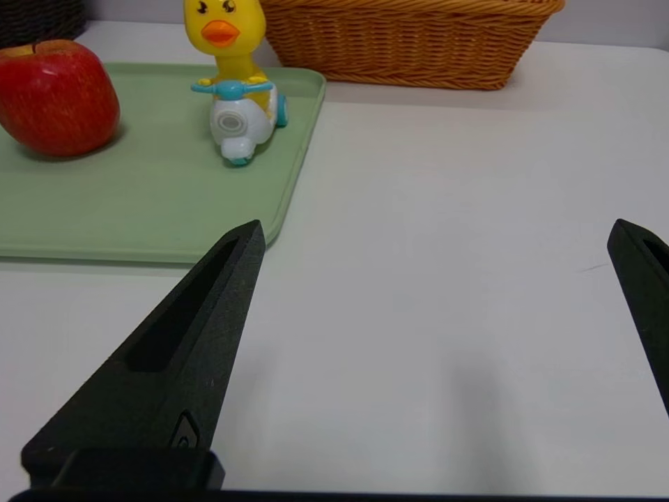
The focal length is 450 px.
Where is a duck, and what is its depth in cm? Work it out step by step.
Pixel: (223, 21)
Edge pixels: (191, 43), (261, 41)
Span in the image = √((261 − 191)² + (43 − 41)²) = 70 px
Real span ≈ 4.4 cm
Depth = focal length × real span / span in the image = 450 × 4.4 / 70 = 28.3 cm
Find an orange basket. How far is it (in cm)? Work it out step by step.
Pixel: (449, 44)
Edge pixels: (271, 44), (529, 44)
Span in the image = 529 − 271 = 258 px
Real span ≈ 23.9 cm
Depth = focal length × real span / span in the image = 450 × 23.9 / 258 = 41.7 cm
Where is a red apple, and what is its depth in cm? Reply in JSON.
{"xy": [44, 81], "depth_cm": 29.4}
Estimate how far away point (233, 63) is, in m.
0.306
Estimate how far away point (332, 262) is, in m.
0.265
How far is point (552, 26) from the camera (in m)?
0.555
